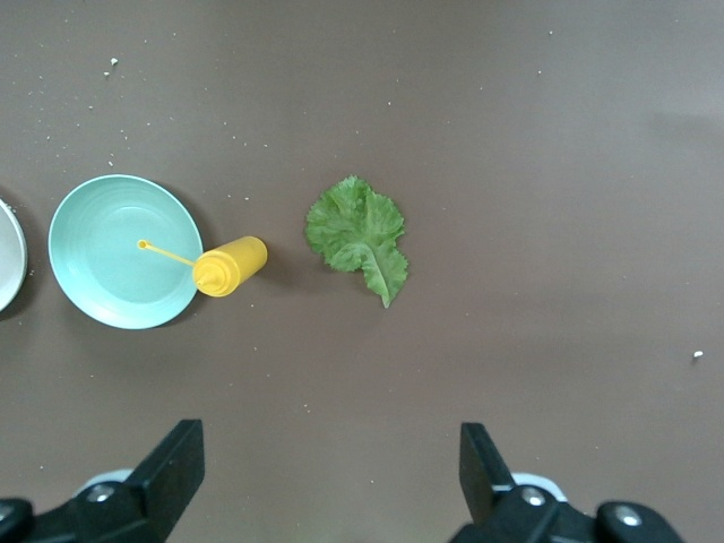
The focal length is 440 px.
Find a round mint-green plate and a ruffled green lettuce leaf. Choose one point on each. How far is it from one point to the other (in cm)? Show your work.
Round mint-green plate: at (122, 251), depth: about 57.2 cm
Ruffled green lettuce leaf: at (360, 236), depth: about 55.9 cm
Offset across the image: about 31.3 cm
Depth offset = 57.2 - 55.9 = 1.3 cm
Total distance = sqrt(offset across the image^2 + depth offset^2) = sqrt(31.3^2 + 1.3^2) = 31.3 cm
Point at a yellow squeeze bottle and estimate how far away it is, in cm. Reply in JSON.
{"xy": [226, 267], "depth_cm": 42.9}
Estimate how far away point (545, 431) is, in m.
0.618
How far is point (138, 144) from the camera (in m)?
0.549
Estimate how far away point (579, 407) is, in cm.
61.0
